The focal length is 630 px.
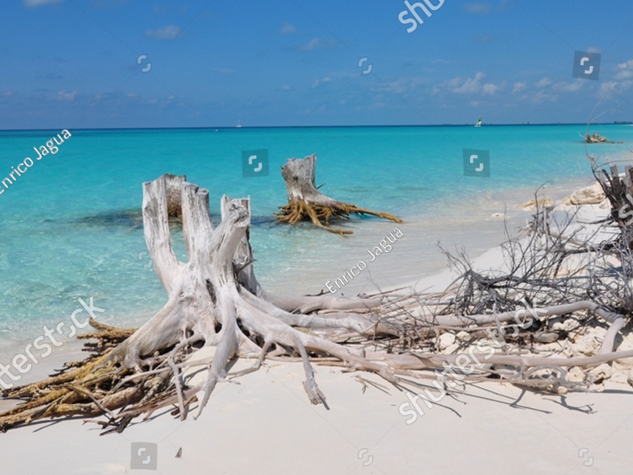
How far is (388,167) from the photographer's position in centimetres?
3324

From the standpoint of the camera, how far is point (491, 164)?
35.6m

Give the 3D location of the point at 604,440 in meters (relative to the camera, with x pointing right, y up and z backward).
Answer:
(1.62, -1.15, -3.84)

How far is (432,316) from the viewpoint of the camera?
557 cm

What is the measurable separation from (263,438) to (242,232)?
200cm

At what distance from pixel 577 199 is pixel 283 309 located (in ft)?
37.6

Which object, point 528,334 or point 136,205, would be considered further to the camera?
point 136,205

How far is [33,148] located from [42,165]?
92.1 ft

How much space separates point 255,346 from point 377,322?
3.42 ft

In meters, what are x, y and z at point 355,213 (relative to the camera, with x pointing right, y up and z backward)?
(1.00, 0.64, -16.74)

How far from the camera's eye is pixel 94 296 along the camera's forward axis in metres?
8.72

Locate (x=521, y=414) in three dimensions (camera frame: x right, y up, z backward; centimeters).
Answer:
(127, -110, -417)

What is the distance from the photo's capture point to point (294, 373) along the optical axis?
489cm

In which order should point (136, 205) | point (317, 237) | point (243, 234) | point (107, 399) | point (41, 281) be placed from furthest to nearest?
point (136, 205) → point (317, 237) → point (41, 281) → point (243, 234) → point (107, 399)

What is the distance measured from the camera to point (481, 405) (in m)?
4.30

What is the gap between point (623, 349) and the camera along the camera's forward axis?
481 cm

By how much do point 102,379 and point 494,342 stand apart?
3.04 m

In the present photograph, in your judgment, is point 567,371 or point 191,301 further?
point 191,301

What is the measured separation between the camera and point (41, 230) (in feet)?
46.9

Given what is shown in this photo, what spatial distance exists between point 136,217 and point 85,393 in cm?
1221

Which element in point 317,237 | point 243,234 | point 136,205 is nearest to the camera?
point 243,234

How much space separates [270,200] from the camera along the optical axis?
1944 cm
